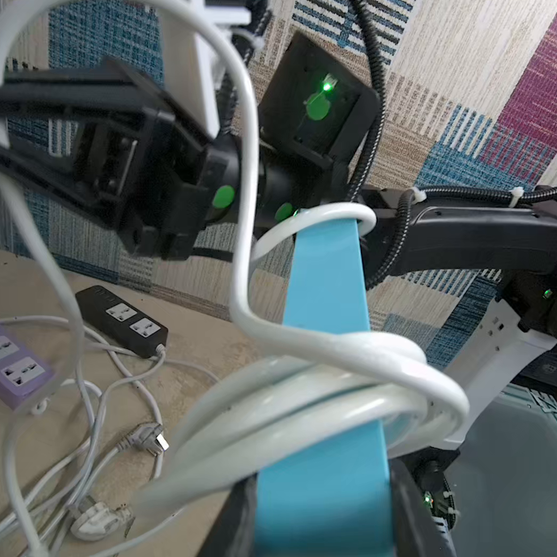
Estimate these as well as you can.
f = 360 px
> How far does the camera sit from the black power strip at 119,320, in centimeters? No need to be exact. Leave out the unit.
57
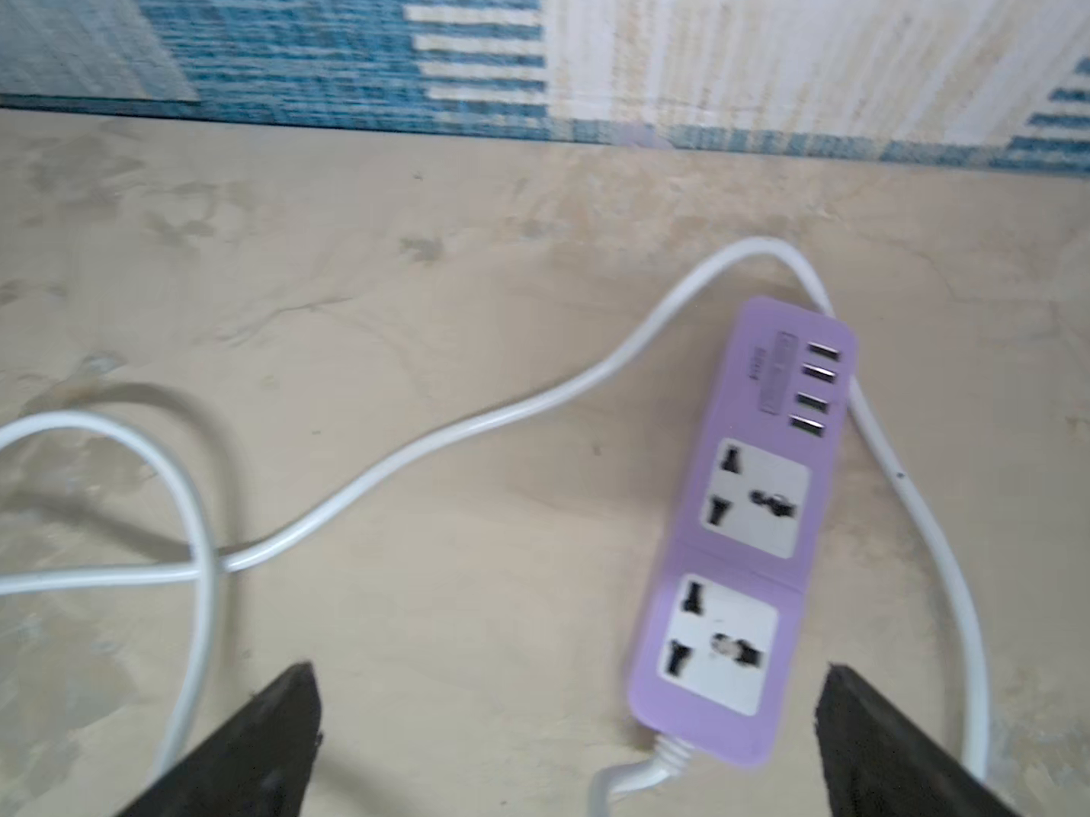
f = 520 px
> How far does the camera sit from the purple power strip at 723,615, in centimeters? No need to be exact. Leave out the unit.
18
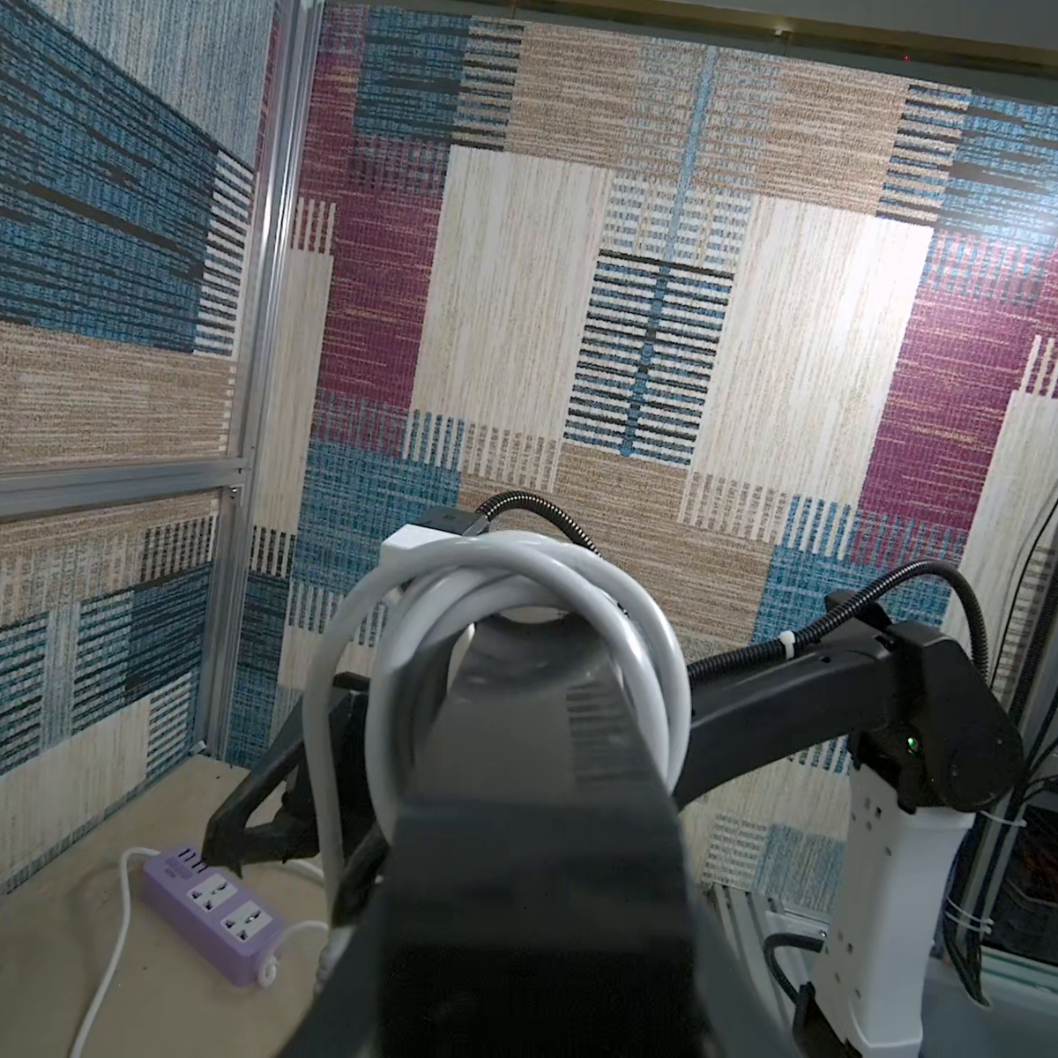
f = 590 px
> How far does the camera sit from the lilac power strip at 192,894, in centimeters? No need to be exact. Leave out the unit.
57
